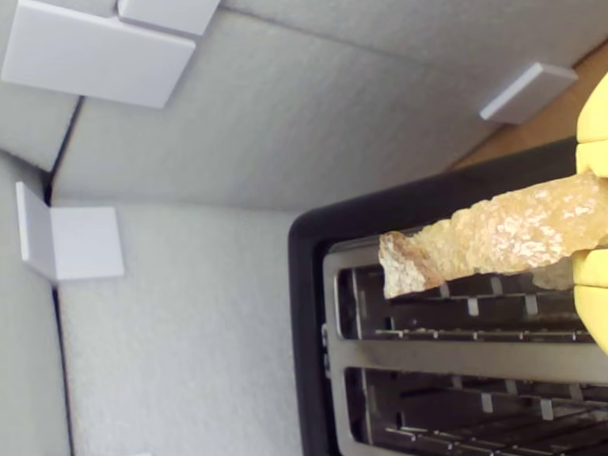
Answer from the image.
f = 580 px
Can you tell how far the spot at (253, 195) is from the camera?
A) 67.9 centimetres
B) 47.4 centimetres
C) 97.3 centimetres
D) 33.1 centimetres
A
